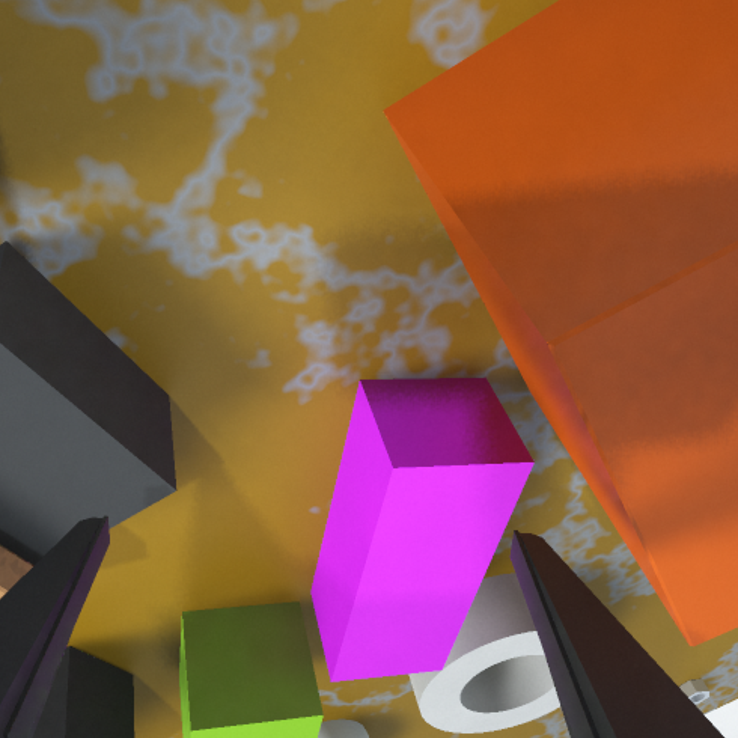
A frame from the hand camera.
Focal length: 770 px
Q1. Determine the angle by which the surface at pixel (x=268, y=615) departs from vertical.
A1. 0°.

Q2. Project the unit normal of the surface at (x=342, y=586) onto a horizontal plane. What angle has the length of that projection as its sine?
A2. 90°.

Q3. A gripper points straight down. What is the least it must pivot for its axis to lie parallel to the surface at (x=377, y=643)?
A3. 90°.

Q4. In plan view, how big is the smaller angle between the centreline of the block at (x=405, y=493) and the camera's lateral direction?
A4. 79°.

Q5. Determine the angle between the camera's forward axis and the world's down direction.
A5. 43°.

